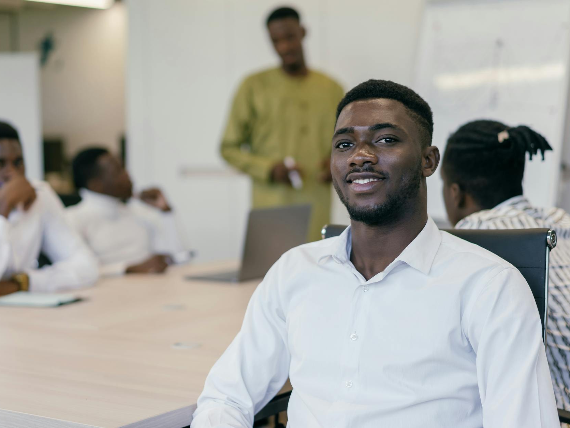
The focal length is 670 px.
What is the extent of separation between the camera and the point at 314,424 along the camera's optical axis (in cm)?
122

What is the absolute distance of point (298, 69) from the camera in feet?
12.2

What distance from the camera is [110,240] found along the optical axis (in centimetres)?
311

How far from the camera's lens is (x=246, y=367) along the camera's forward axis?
1.34 metres

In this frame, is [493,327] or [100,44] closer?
[493,327]

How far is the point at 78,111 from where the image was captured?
27.2 feet

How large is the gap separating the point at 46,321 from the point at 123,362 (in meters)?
0.53

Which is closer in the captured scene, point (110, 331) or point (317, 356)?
point (317, 356)

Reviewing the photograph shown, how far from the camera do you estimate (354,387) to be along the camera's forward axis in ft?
3.92

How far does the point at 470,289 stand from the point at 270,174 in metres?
2.46

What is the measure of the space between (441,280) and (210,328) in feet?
2.76

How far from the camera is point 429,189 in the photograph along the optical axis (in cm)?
160

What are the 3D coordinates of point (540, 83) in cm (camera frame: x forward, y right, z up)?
(363, 138, 70)

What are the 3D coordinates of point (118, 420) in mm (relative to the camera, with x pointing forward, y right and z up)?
(1144, -282, -350)

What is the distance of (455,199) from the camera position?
1.80 meters

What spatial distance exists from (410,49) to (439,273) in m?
3.47

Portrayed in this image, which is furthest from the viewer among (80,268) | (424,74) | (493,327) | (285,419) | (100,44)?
(100,44)

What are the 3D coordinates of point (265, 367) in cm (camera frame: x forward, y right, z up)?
(134, -4, -31)

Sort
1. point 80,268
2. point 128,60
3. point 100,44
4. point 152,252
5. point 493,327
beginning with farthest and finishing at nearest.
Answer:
point 100,44, point 128,60, point 152,252, point 80,268, point 493,327

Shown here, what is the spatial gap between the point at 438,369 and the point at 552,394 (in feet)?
0.60

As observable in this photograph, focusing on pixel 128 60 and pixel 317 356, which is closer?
pixel 317 356

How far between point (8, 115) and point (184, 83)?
2113mm

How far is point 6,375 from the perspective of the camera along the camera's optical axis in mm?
1403
